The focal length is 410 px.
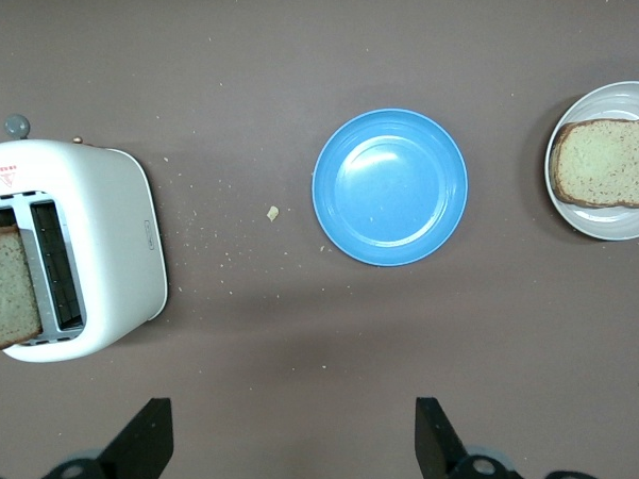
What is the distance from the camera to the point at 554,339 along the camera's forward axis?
572mm

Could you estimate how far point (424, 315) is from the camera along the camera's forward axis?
569 mm

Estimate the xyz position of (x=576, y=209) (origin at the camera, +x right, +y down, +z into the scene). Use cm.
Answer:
(34.2, -4.0, 54.4)

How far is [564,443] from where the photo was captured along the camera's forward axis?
0.588 metres

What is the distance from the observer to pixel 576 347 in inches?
22.55

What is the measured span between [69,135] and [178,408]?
402 millimetres

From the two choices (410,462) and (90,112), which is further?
(410,462)

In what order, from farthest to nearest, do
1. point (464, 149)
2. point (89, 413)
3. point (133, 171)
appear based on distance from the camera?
point (89, 413), point (464, 149), point (133, 171)

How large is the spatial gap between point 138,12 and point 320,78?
24.5cm

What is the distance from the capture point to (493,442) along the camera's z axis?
0.588m

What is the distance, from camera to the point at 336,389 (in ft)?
1.906

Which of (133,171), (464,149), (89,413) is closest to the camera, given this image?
(133,171)

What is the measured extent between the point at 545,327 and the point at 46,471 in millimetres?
754

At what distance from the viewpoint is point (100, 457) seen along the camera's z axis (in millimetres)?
112

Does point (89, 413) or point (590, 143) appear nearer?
point (590, 143)

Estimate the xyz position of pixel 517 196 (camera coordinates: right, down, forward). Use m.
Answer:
(0.266, -0.058, 0.552)

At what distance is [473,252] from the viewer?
560 mm

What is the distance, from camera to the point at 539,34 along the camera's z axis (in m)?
0.531

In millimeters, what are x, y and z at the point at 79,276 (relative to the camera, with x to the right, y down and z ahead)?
(-236, 36, 401)

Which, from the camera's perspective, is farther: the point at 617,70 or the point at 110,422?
the point at 110,422

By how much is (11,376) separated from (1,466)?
0.142 metres

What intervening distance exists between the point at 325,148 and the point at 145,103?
24.4cm

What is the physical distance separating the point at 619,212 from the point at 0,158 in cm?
71.9
